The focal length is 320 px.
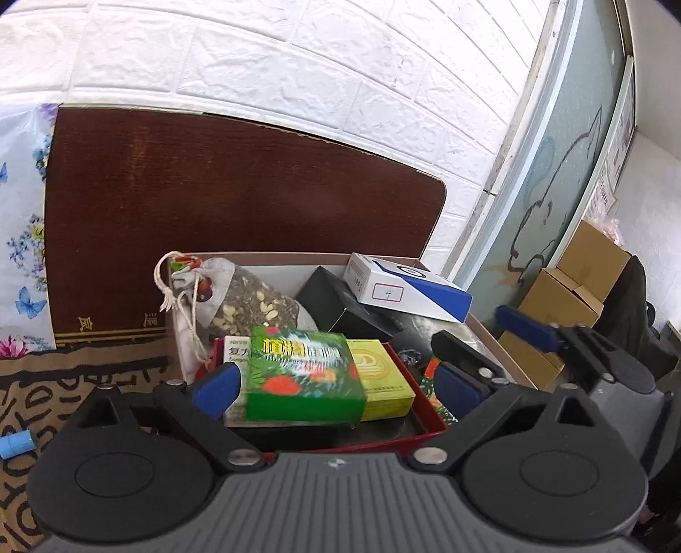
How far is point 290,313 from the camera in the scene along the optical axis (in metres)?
0.25

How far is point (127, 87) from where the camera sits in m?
0.18

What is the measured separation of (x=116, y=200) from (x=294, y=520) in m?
0.26

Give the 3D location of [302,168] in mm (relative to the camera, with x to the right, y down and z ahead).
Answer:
(-32, -117, 293)

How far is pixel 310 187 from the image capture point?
1.018 ft

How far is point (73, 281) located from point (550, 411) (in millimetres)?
336

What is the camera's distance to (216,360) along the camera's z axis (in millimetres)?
189

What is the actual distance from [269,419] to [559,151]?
960 mm

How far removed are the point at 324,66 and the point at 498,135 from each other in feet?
1.35

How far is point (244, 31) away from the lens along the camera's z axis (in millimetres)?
207

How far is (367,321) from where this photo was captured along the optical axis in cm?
25.1

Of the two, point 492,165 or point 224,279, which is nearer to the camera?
point 224,279

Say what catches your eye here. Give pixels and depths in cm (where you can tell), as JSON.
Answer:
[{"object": "blue-capped pen", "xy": [17, 443]}, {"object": "cardboard box", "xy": [298, 257], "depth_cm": 30.4}, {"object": "red tray", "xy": [425, 411], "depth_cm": 18.7}, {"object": "seed sachet", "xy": [243, 298], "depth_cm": 22.1}, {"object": "yellow box", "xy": [383, 383], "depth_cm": 19.3}, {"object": "brown board", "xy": [213, 204], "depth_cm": 26.5}]

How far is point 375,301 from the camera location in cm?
27.7

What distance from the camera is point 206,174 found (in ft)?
0.80

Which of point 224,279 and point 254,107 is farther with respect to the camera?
point 254,107

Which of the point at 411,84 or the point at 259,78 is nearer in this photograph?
the point at 259,78

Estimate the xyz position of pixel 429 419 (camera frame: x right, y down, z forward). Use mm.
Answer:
(59, 83, 181)
